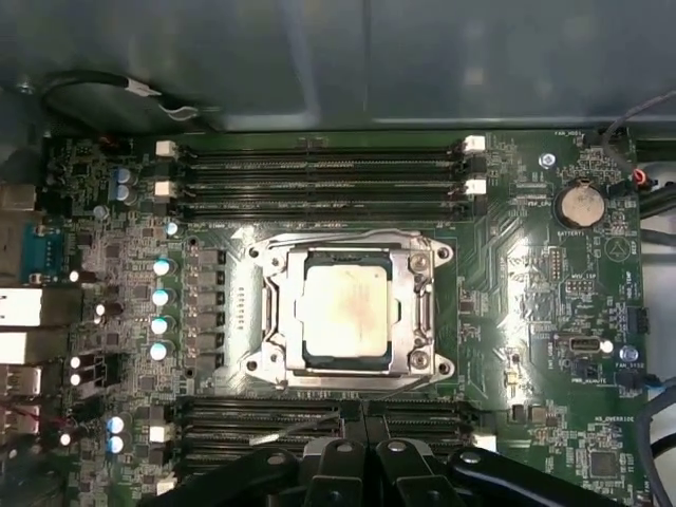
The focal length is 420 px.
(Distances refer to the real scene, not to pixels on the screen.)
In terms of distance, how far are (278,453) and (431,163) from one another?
0.509ft

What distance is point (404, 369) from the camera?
197mm

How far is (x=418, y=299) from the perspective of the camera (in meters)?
0.20

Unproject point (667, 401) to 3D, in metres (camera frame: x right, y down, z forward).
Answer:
(0.138, 0.060, 0.172)

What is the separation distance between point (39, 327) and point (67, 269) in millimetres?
35

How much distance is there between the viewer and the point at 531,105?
0.19 m

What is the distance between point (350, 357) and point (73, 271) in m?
0.14

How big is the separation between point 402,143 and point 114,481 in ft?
0.73

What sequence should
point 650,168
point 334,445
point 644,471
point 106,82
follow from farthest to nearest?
point 650,168 > point 644,471 > point 106,82 > point 334,445

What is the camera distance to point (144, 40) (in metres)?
0.15

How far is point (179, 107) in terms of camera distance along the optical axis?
0.648 feet

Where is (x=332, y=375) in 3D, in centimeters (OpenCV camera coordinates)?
(-0.2, 5.7, 20.2)

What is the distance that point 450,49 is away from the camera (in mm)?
146

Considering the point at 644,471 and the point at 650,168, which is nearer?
the point at 644,471

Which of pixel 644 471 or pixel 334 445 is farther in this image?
pixel 644 471

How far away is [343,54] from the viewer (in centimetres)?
15.1

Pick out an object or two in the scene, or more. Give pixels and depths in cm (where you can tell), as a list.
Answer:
- thin silvery metal cpu cover [427,301]: 20.0 cm
- motherboard [527,286]: 20.4 cm
- round silver coin battery [580,207]: 19.9 cm
- black cable [99,77]

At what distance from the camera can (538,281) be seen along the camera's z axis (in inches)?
8.02
